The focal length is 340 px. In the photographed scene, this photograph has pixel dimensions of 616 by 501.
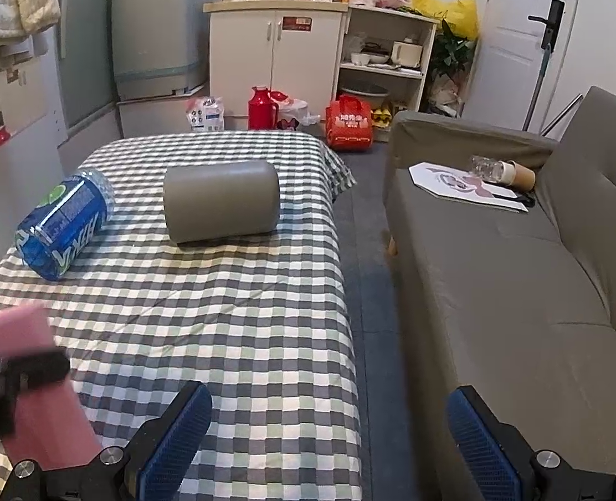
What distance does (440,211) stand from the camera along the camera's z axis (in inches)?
30.85

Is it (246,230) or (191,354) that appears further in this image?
(246,230)

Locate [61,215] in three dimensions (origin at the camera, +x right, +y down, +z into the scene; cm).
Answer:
(-23.0, -4.0, 25.9)

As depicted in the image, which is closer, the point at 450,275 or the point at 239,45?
the point at 450,275

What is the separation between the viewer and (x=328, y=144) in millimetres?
1705

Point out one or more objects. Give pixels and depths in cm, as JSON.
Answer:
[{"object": "grey sofa", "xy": [580, 281], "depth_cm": 62.8}]

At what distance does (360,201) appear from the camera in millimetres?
1367

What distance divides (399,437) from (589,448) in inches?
16.07

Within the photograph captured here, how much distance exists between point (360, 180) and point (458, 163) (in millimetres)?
591

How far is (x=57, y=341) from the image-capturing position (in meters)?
0.220

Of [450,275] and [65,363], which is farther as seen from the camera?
[450,275]

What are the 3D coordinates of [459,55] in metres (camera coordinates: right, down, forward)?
(0.835, -1.158, 1.603)

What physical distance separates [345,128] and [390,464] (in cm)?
149.9

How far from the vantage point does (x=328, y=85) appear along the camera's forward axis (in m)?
1.702

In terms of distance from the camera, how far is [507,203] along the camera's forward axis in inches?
33.21

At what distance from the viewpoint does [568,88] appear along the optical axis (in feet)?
2.903

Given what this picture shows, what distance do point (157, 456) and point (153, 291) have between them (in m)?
0.222

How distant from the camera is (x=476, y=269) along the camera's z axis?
62.9 centimetres
